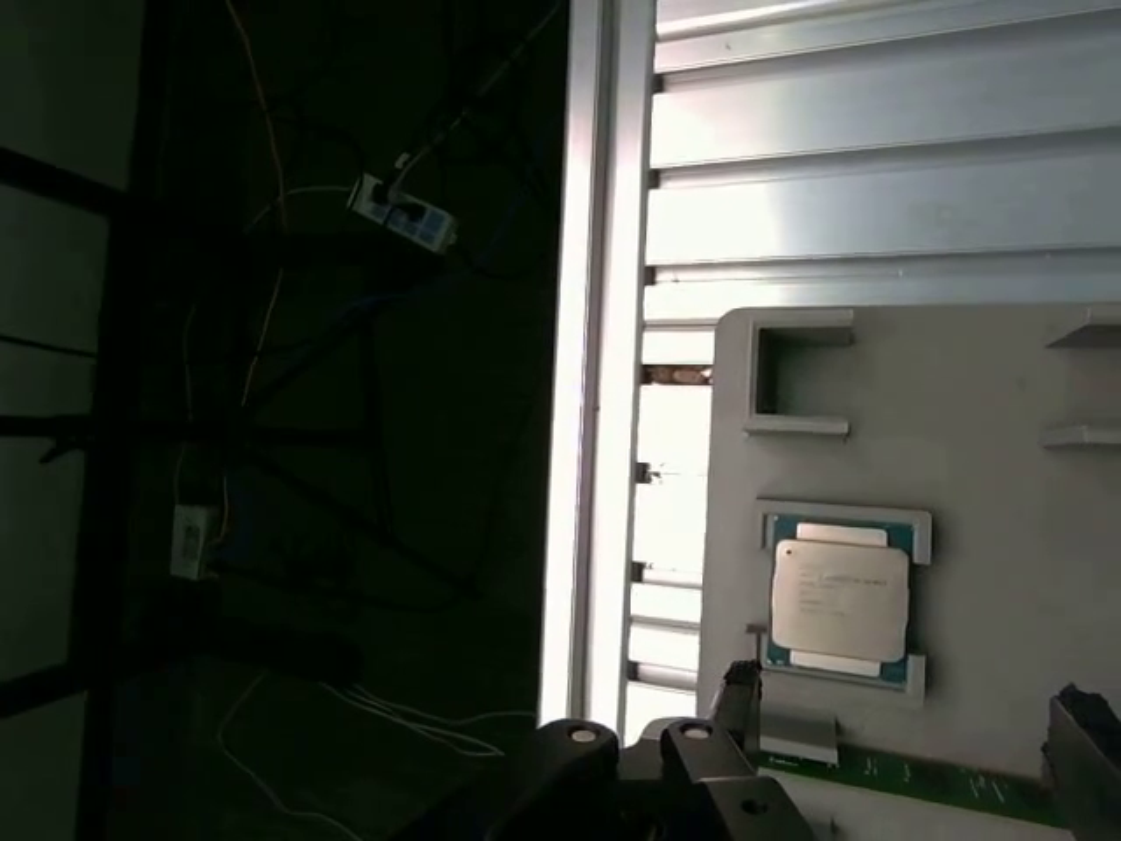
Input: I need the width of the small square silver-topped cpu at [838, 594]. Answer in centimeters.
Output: 4.4 cm
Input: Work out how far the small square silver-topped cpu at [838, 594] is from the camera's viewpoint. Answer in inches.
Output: 9.4 in
